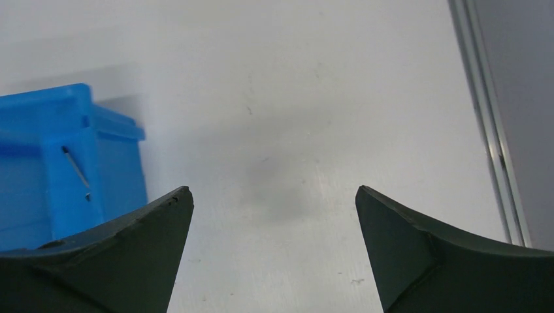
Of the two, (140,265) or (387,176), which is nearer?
(140,265)

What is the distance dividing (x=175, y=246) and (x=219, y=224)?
0.247 m

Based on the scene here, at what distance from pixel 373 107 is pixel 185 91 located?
0.814 feet

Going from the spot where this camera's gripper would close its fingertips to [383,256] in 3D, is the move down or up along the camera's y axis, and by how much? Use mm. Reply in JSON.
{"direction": "down", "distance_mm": 22}

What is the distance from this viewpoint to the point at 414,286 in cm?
8.8

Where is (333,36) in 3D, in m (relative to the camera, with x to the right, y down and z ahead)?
(0.074, -0.164, 0.373)

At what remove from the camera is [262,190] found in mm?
366

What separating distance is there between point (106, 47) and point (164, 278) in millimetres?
374

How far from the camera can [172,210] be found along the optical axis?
0.395 feet

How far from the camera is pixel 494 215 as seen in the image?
1.196 feet

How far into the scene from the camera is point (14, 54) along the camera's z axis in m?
0.372

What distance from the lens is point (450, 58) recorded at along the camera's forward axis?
1.222ft

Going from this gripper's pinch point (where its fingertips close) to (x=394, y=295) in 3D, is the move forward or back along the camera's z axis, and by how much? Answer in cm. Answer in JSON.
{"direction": "back", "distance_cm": 4.6}

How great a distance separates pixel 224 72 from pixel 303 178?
174mm

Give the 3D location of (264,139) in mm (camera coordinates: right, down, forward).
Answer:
(-17, -25, 368)

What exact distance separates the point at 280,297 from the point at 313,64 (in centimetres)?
30.8

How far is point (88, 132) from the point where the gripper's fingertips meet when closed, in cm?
20.4

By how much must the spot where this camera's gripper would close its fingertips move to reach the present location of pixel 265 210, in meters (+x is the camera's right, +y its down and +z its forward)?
(-0.014, 0.049, 0.215)

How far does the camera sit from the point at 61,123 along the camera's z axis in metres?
0.330

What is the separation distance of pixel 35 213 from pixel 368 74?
1.486 ft

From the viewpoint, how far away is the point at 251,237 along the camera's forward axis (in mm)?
364

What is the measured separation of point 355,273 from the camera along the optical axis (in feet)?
1.187

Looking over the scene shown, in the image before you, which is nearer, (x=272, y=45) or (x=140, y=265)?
(x=140, y=265)

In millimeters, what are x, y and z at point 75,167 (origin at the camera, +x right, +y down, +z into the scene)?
(-264, 11, 365)

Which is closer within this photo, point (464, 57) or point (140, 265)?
point (140, 265)
